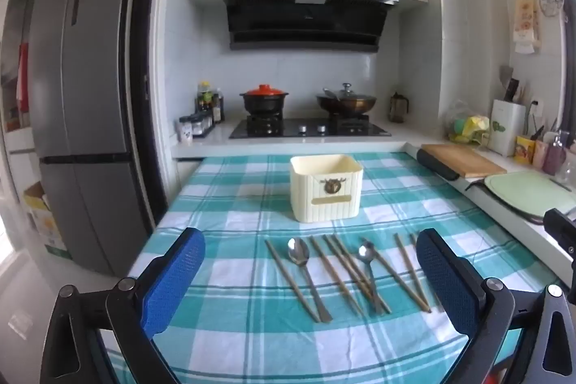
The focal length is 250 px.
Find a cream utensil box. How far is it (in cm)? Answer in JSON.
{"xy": [324, 183], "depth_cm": 55.9}
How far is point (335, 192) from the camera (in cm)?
57.2
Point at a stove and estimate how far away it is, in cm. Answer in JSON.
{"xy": [254, 126], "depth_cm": 120.9}
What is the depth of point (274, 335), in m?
0.293
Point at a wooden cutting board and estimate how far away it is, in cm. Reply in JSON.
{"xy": [459, 158], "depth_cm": 80.2}
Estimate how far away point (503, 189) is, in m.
0.563
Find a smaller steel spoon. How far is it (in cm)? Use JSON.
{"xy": [367, 251], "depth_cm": 46.2}
